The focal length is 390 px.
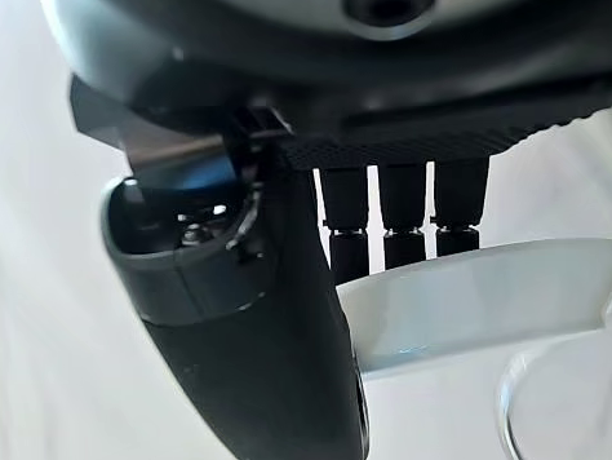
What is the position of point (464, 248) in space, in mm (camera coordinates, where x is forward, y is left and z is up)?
(161, -69, -8)

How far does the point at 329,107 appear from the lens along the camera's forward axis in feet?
0.182

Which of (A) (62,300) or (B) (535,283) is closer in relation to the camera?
(B) (535,283)

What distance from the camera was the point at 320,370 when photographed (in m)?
0.075

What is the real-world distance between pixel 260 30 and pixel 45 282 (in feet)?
2.626

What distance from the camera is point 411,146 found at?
8.5 cm

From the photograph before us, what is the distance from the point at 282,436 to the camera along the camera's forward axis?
8.1 centimetres

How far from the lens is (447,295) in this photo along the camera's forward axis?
13.9 centimetres

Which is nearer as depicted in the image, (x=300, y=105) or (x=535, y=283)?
(x=300, y=105)

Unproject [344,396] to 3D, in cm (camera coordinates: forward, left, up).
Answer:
(8.0, -0.8, -3.6)

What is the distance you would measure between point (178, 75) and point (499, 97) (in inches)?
1.63

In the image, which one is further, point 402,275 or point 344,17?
point 402,275

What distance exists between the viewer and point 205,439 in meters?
0.621

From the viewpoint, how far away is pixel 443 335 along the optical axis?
13.7 centimetres

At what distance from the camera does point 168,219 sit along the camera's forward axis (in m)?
0.064

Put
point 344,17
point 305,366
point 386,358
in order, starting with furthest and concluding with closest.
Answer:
1. point 386,358
2. point 305,366
3. point 344,17

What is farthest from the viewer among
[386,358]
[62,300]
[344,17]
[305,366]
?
[62,300]

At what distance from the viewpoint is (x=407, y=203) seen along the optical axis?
0.549 ft

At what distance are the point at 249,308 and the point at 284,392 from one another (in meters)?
0.022

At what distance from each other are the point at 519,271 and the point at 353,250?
0.067 metres

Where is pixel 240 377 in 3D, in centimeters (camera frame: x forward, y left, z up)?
(7.3, 1.2, -2.8)

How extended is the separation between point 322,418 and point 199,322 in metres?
0.035

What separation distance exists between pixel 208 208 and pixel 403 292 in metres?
0.094
